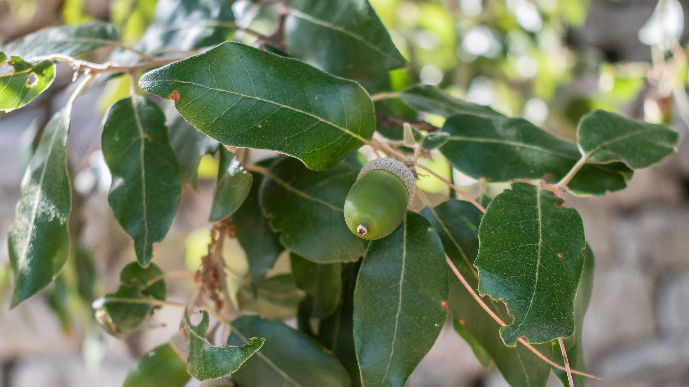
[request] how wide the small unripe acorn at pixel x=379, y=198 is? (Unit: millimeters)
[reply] about 14 mm
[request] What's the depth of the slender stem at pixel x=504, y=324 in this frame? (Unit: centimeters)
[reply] about 18.2 cm
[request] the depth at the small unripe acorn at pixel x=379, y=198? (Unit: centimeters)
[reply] about 17.1 cm
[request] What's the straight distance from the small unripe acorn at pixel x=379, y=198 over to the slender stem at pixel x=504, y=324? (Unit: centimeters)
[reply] about 4.6 cm
